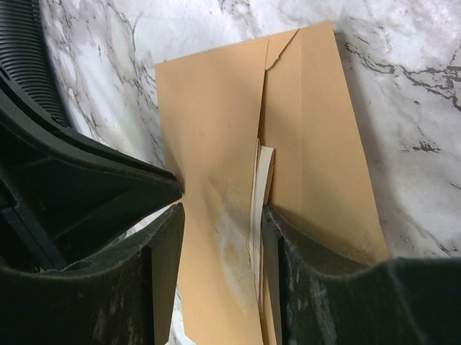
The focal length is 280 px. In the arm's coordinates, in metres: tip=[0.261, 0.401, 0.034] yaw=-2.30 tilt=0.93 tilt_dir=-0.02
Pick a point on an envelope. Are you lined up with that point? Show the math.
Envelope: pixel (274, 89)
Spot straight below the gripper: (239, 204)
Error right in the image ≈ 0.023 m
Error up in the image ≈ 0.062 m
Image right, in the arm's axes = (cos(yaw), sin(yaw)) = (cos(-2.30), sin(-2.30)) = (-0.666, -0.746)
Image up, in the arm's axes = (-sin(yaw), cos(yaw)) = (0.746, -0.666)
Move = error right · image right + error up · image up = 0.023 · (-0.666, -0.746) + 0.062 · (0.746, -0.666) = (0.031, -0.058) m
Goal = tip + move = (0.261, 0.401) + (0.031, -0.058) = (0.292, 0.343) m
Distance to move = √(0.031² + (-0.058)²) = 0.066 m
Lined up (within 0.02 m)? 0.066 ≥ 0.02, so no
